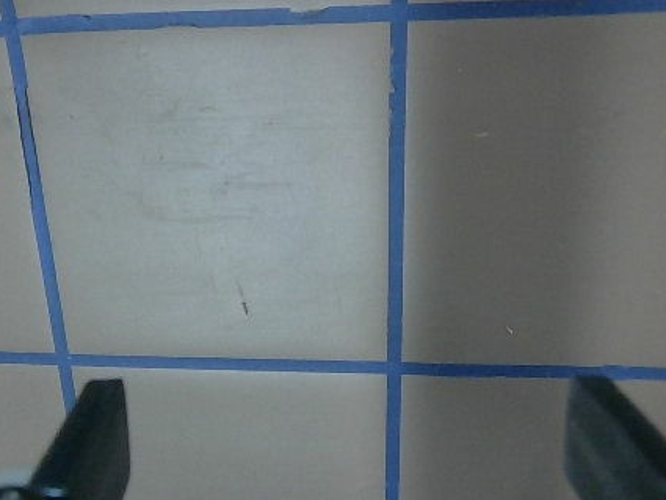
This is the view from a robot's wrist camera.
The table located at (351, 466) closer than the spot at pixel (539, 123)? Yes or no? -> no
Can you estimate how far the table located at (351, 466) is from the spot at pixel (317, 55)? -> ~301 millimeters
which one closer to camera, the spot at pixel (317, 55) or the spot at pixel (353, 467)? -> the spot at pixel (317, 55)
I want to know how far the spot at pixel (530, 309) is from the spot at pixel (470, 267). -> ~50 millimeters
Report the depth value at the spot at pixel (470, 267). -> ~483 millimeters
